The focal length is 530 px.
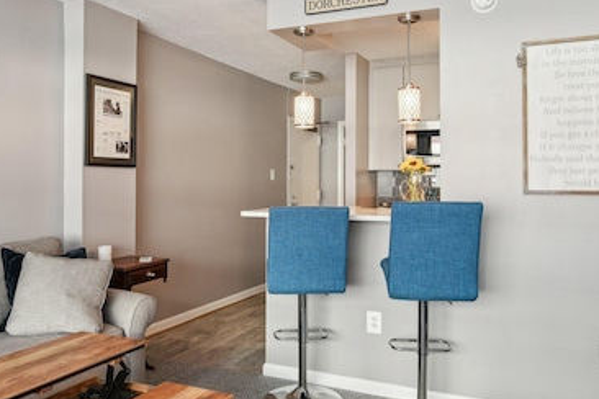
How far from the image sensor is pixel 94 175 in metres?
3.58

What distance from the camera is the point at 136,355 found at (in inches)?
114

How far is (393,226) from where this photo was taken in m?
2.53

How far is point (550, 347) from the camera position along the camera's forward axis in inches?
107

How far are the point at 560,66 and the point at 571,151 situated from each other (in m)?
0.44

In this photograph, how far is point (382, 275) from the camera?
10.3 feet

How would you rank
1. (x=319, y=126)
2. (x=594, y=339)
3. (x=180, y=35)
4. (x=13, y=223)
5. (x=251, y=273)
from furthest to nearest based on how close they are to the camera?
(x=319, y=126)
(x=251, y=273)
(x=180, y=35)
(x=13, y=223)
(x=594, y=339)

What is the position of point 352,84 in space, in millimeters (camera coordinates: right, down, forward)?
(485, -1052, 4746)

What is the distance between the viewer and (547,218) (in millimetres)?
2709

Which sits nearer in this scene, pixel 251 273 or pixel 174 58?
pixel 174 58

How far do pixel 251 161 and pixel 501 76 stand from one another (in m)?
3.47

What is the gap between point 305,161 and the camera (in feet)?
22.9

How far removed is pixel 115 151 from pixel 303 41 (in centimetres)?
154

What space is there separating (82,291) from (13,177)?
3.35 feet

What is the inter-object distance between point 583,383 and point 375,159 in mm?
2718

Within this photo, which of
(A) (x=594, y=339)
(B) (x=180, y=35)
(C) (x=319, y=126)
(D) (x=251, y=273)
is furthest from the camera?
(C) (x=319, y=126)

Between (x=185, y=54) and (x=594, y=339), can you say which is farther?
(x=185, y=54)

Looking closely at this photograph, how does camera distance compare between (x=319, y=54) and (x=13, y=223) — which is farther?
(x=319, y=54)

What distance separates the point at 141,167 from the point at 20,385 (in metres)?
2.61

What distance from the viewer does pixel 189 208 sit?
4844mm

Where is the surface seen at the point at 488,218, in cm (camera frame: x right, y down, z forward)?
(102, 10, 281)

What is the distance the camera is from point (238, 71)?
5.52 meters

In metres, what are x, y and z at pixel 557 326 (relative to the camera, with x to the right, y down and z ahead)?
(1.33, 0.65, 2.70)
